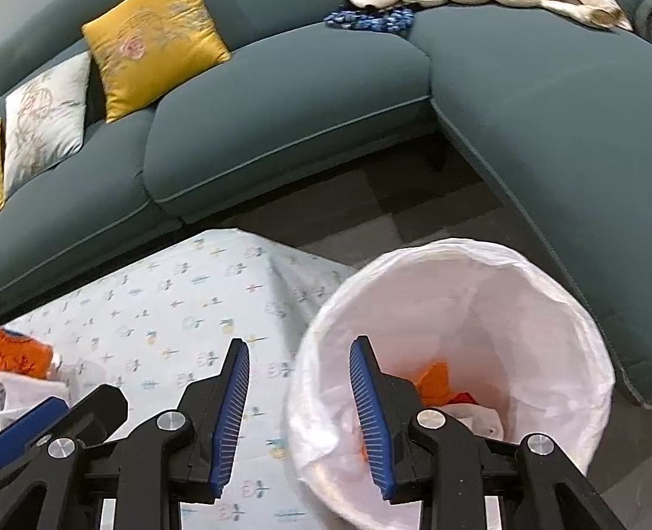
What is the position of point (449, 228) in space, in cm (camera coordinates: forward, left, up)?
(92.2, -31.8, 9.2)

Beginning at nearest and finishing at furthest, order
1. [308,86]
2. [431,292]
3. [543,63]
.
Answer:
[431,292]
[543,63]
[308,86]

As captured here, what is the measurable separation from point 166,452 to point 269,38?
1.170 metres

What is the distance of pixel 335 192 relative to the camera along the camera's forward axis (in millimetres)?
1087

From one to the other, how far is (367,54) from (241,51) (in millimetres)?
412

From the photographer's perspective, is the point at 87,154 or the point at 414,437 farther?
the point at 87,154

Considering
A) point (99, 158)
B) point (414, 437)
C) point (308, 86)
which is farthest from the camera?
point (99, 158)

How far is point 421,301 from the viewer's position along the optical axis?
36.3cm

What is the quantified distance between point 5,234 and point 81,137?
378mm

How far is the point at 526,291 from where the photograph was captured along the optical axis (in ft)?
0.963

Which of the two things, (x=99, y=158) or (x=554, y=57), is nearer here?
(x=554, y=57)

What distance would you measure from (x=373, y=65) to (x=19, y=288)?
3.663 feet

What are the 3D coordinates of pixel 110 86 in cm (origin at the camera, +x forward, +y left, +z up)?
(91.0, 65.4, 55.2)

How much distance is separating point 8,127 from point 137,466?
1.427 metres

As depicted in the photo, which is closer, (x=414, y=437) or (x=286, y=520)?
(x=414, y=437)

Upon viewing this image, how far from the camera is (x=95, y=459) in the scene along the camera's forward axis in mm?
67

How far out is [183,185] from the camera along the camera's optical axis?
769 millimetres

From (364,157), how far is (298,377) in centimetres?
97.3

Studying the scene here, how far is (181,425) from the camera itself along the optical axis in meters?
0.074

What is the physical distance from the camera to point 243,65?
85.5 centimetres

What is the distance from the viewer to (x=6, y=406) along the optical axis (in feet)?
0.963

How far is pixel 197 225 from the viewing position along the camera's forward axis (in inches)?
38.76

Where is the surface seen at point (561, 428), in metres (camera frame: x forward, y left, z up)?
(0.249, -0.203, -0.138)
